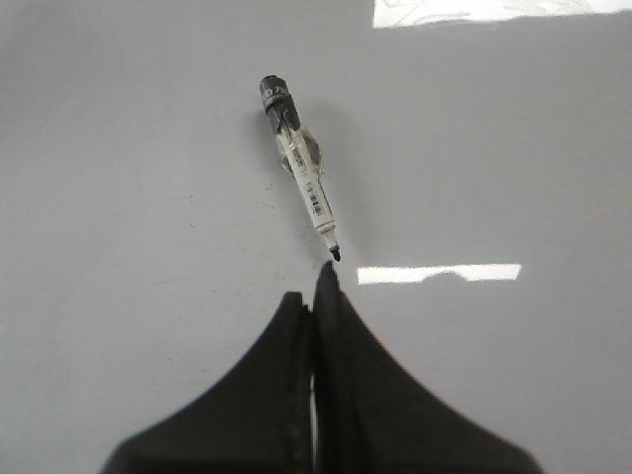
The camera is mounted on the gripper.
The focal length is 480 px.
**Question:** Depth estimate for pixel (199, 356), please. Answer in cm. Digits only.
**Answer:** 33.1

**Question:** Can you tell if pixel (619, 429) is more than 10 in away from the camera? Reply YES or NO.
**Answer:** YES

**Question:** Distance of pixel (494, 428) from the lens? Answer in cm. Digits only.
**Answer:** 31.8

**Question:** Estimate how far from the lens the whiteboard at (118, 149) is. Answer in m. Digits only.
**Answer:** 0.359

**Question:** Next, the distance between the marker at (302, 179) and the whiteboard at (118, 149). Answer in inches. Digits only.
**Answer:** 5.6

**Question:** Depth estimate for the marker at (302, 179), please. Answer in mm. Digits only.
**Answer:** 328

